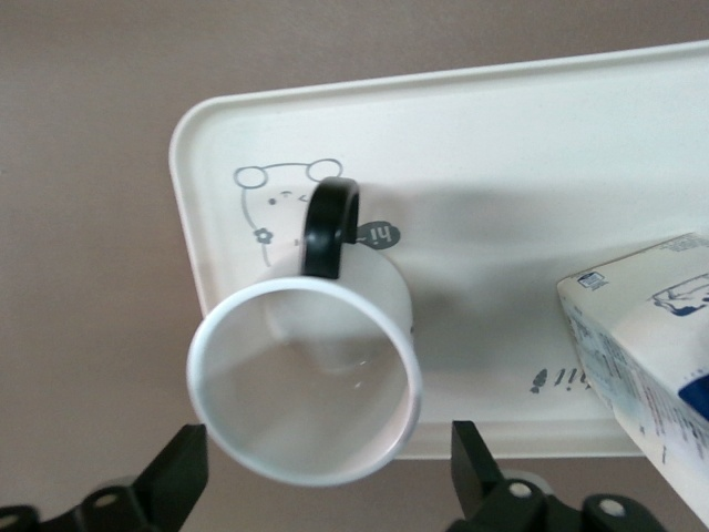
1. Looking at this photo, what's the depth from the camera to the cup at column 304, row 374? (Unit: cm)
around 25.0 cm
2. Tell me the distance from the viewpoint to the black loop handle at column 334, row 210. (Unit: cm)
around 16.7 cm
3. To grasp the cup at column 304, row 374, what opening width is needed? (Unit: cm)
around 8.5 cm
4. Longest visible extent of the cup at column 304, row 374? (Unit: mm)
around 123 mm
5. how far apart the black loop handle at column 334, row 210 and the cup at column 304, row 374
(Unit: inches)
around 4.7 in
